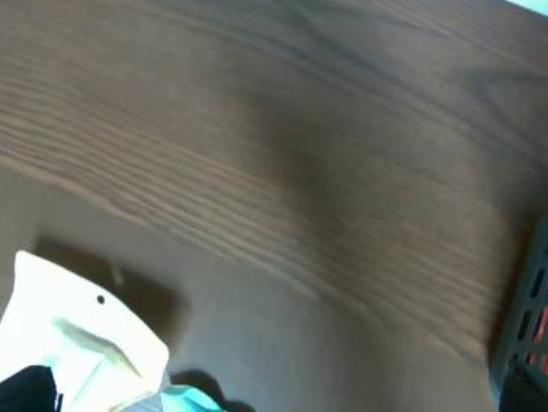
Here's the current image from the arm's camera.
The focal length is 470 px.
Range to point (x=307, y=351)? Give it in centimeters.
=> About 40.8 centimeters
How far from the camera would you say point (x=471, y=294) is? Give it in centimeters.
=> About 43.6 centimeters
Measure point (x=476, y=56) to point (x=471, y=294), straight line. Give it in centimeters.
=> About 23.7 centimeters
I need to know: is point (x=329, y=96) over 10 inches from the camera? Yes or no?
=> Yes
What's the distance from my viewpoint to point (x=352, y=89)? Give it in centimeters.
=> About 47.1 centimeters
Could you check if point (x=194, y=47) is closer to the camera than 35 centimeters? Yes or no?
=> No
